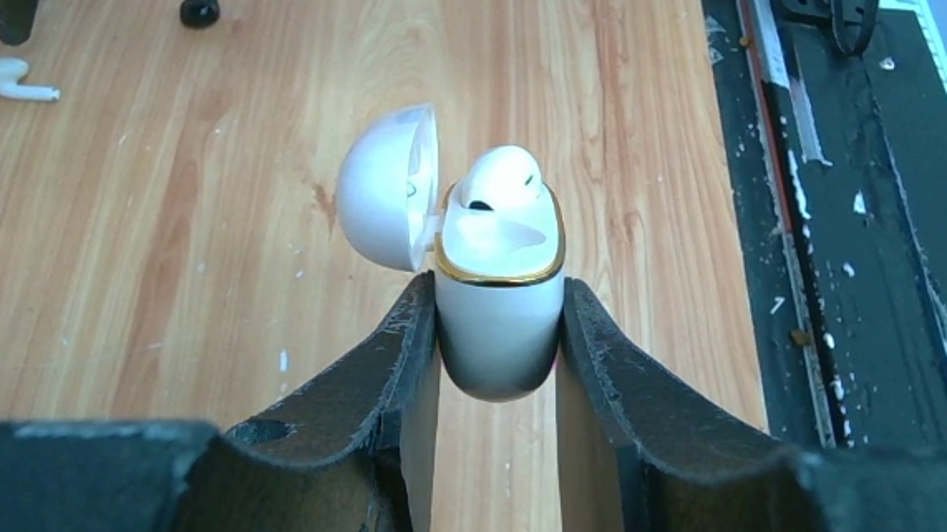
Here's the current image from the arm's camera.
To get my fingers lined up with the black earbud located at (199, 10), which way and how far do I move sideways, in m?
0.151 m to the left.
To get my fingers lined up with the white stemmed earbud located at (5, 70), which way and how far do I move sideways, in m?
0.222 m to the left.
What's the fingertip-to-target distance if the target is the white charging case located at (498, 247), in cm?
3.1 cm.
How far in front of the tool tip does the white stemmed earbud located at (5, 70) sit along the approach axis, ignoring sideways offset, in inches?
6.5 in.
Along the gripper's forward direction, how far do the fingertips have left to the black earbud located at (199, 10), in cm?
21.5 cm.
